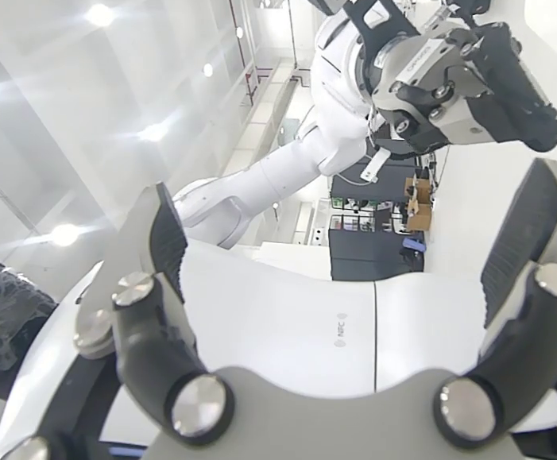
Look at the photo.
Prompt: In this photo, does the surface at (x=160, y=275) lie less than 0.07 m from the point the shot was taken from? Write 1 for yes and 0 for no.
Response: 0

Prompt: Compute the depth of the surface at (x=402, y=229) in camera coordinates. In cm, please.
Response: 497.4 cm.

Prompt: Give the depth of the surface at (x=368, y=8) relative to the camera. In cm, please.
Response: 21.9 cm.

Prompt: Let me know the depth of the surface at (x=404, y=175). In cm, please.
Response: 477.7 cm.

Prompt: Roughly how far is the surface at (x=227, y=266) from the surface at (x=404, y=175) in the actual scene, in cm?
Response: 472.2 cm.

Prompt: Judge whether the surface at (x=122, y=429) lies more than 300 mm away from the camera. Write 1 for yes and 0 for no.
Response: 1

